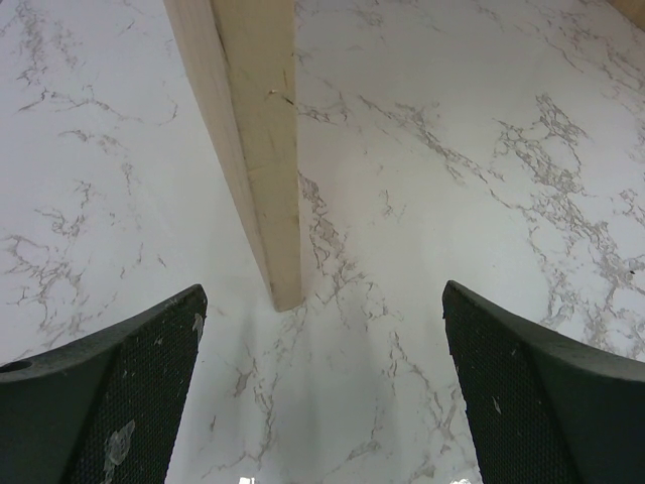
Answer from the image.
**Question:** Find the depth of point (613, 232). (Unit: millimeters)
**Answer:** 246 mm or so.

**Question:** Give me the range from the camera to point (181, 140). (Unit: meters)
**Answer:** Depth: 0.266 m.

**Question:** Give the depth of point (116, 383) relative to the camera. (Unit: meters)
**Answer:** Close to 0.087 m.

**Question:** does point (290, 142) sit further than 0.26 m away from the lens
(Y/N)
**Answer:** N

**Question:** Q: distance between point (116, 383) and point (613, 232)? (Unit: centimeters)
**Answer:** I get 28.0 cm.

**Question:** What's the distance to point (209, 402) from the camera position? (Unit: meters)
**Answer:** Depth: 0.190 m.

